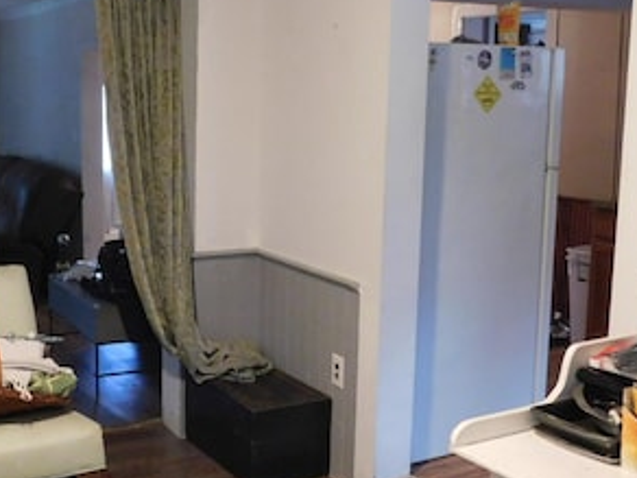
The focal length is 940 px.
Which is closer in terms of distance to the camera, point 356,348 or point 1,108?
point 356,348

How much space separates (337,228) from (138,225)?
817mm

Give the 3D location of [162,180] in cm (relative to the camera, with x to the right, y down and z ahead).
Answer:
(-64, -24, 380)

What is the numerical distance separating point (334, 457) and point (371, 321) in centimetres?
63

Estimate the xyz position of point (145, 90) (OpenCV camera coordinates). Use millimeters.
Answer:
(-695, -593, 3719)

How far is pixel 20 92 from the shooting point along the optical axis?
753 cm

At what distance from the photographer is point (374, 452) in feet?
11.5

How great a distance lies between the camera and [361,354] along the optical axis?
3.51 metres

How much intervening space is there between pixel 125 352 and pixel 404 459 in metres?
2.17

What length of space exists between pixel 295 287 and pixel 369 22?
44.1 inches

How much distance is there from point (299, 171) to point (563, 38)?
3.00m

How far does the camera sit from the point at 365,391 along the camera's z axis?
352cm

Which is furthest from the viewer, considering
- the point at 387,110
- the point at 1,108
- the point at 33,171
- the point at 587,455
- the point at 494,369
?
the point at 1,108

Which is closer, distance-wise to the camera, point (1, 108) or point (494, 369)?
point (494, 369)

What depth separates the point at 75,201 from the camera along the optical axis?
6.14m

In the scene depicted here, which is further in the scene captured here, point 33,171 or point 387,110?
point 33,171

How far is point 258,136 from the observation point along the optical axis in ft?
13.4

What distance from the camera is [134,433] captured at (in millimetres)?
4119

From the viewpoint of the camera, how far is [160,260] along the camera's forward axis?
12.6 ft

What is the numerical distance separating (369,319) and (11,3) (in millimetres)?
4664

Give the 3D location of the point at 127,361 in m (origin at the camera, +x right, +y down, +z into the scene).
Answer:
(-1.05, 0.67, 5.09)

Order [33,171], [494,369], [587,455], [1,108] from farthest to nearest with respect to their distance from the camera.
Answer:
[1,108]
[33,171]
[494,369]
[587,455]

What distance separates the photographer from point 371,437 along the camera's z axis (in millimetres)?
3509
